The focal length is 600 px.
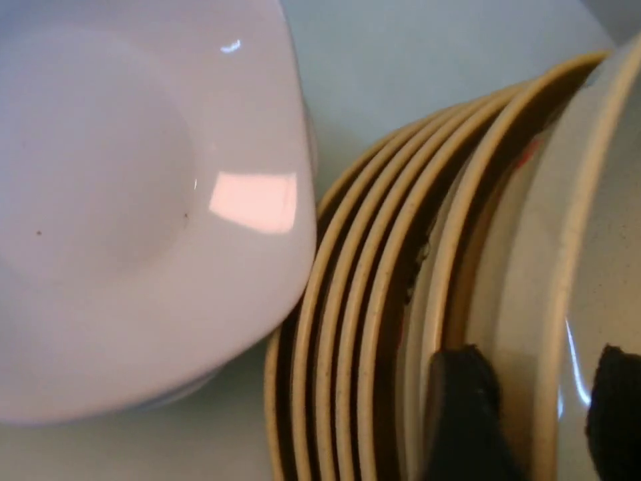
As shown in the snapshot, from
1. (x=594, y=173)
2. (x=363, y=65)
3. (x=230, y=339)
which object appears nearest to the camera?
(x=594, y=173)

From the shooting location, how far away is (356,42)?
34.0cm

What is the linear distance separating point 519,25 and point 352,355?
1.086 ft

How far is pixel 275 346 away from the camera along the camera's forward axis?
189 mm

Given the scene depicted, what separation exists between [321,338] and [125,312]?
0.056 m

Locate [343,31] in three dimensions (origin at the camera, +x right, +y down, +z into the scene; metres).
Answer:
(0.013, -0.115, 0.335)

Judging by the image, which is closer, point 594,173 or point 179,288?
point 594,173

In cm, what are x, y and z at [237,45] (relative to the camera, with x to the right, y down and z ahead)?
(-2.4, -5.6, 17.3)

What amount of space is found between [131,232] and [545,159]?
10.5 cm

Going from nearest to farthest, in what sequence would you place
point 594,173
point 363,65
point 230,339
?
point 594,173, point 230,339, point 363,65

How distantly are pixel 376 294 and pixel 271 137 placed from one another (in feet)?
0.189

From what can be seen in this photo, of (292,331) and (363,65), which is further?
(363,65)

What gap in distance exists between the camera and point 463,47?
38.4 centimetres

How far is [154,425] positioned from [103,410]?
0.113 metres

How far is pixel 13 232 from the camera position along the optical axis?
0.140 m

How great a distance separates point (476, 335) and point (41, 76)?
12.0cm

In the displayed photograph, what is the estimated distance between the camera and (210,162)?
17.8cm

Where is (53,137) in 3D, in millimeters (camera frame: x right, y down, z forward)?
(-66, -26, 150)

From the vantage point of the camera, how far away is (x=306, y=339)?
18.0 centimetres

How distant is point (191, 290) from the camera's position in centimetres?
16.8

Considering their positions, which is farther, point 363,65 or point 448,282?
point 363,65

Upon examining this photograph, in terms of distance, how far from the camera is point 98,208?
0.512ft

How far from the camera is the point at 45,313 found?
14.1 centimetres
